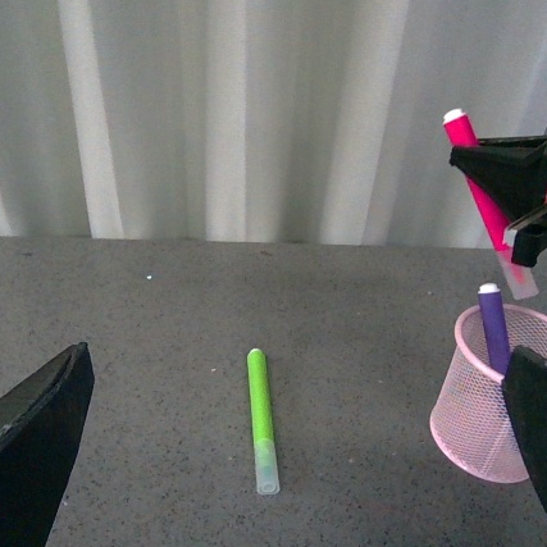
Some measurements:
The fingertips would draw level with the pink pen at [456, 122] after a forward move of 223 mm.
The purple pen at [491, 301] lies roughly 313 mm from the fingertips.
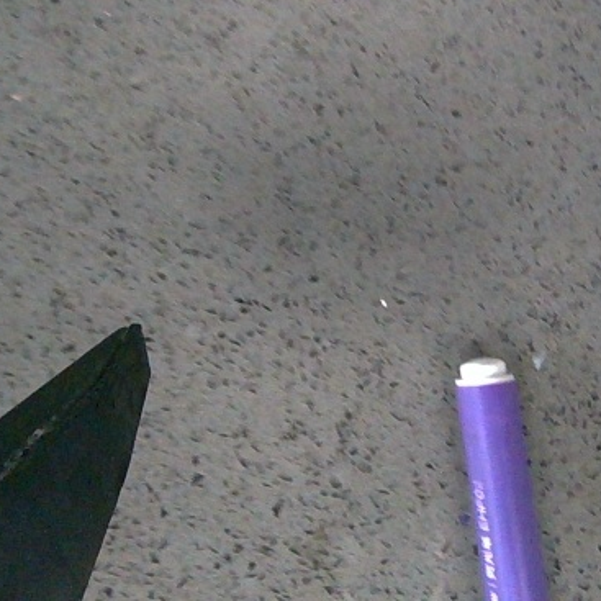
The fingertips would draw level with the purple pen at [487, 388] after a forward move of 43 mm.
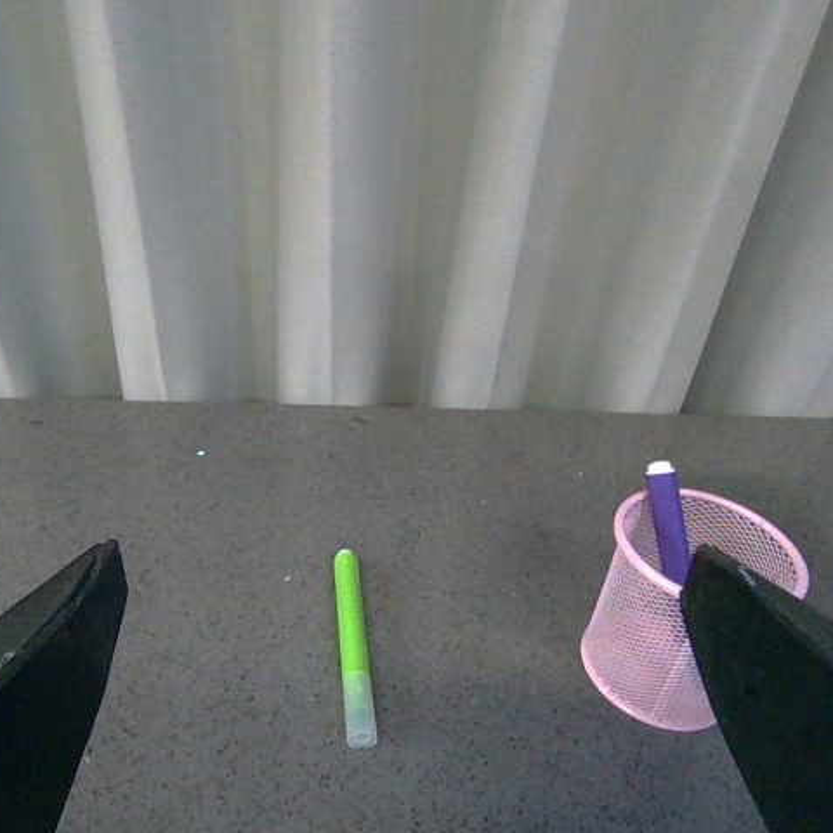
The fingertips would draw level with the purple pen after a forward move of 224 mm.
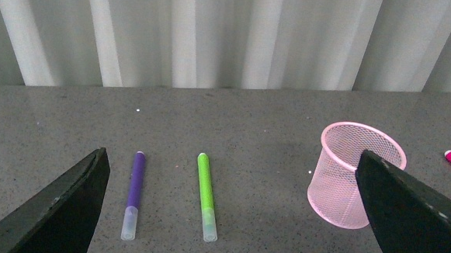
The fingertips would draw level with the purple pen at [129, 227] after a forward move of 154 mm.
